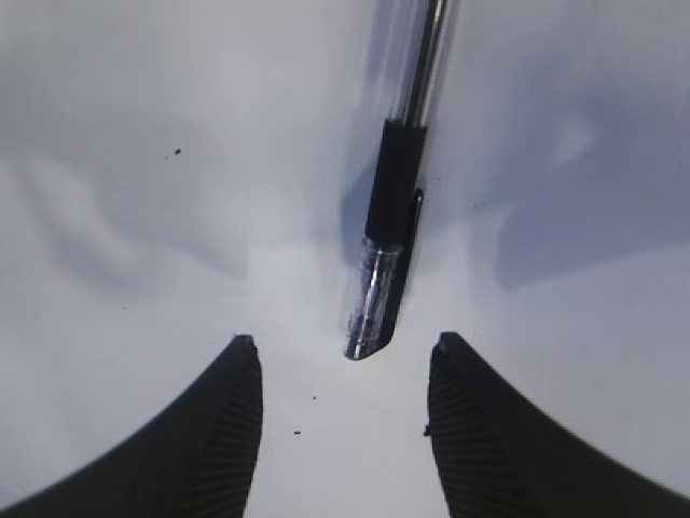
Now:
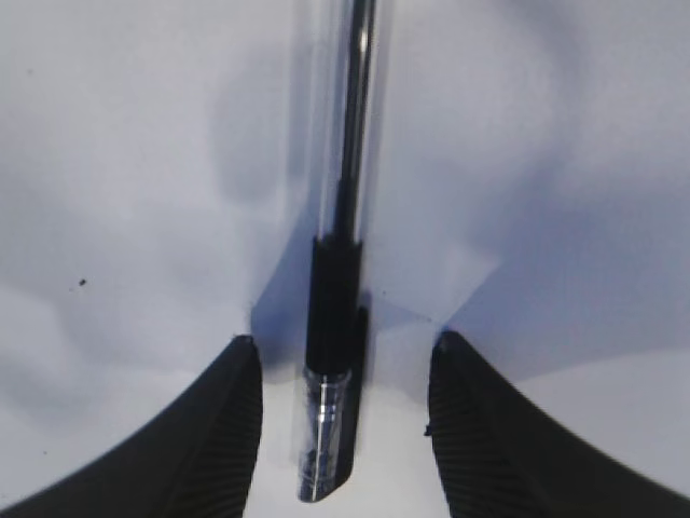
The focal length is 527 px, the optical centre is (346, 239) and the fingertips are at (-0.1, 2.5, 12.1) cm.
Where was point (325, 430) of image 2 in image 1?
[373, 296]
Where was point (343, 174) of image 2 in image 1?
[417, 70]
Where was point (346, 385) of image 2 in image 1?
[397, 257]
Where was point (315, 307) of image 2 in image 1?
[380, 180]
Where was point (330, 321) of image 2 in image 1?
[391, 194]
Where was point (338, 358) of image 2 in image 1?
[393, 230]
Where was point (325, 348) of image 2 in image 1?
[383, 219]
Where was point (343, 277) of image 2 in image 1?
[407, 156]
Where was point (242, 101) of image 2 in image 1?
out of view
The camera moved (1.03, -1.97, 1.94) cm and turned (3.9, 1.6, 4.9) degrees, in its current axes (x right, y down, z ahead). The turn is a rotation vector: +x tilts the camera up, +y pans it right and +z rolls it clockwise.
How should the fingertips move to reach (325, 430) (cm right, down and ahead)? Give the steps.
In image 1: (373, 296)
Lens distortion: small
Without the rotation = (373, 296) rotated by (-3.9, -1.6, -4.9) degrees = (365, 331)
Disparity in y = 331 − 430 = -99 px
Pixels from centre = 331 − 239 = 92 px
Depth = (focal length × move down − pixels from centre × move ahead) / disparity = (527 × (-1.97) − 92 × 1.94) / (-99) = (-1038.19 − 178.48) / (-99) = -1216.67 / (-99) = 12.3 cm
Right of the camera = (x − centre x) × depth / focal length = (325 − 346) × 12.3 / 527 = -0.5 cm
Down from the camera = (y − centre y) × depth / focal length = (430 − 239) × 12.3 / 527 = 4.5 cm
From the fingertips = (right, down, depth) − fingertips = (-0.5, 4.5, 12.3) − (-0.1, 2.5, 12.1) = (-0.4, 2.0, 0.2) cm
Between the fingers? maybe
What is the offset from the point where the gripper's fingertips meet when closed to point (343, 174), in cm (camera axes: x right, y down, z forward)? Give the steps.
In image 1: (417, 70)
Lens distortion: small
Without the rotation = (417, 70) rotated by (-3.9, -1.6, -4.9) degrees = (388, 105)
Disparity in y = 105 − 174 = -69 px
Pixels from centre = 105 − 239 = -134 px
Depth = (focal length × move down − pixels from centre × move ahead) / disparity = (527 × (-1.97) − (-134) × 1.94) / (-69) = (-1038.19 − (-259.96)) / (-69) = -778.23 / (-69) = 11.3 cm
Right of the camera = (x − centre x) × depth / focal length = (343 − 346) × 11.3 / 527 = -0.1 cm
Down from the camera = (y − centre y) × depth / focal length = (174 − 239) × 11.3 / 527 = -1.4 cm
From the fingertips = (right, down, depth) − fingertips = (-0.1, -1.4, 11.3) − (-0.1, 2.5, 12.1) = (0.0, -3.9, -0.8) cm
Between the fingers? no
